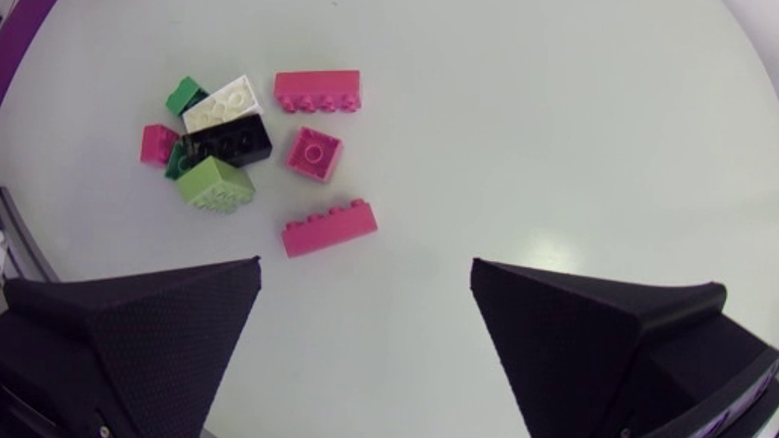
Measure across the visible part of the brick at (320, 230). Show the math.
True size ~ 6.3 cm
Edges: (284, 242), (373, 213)
Apparent size = sqrt((373 - 284)**2 + (242 - 213)**2) = 94 px
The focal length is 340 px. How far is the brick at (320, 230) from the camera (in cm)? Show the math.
Depth = focal length * true size / apparent size = 340 * 6.3 / 94 = 22.8 cm
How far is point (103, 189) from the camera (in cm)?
26.8
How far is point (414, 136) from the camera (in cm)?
26.3
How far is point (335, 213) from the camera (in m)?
0.23
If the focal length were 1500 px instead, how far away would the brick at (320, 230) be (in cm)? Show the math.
Depth = focal length * true size / apparent size = 1500 * 6.3 / 94 = 100.5 cm
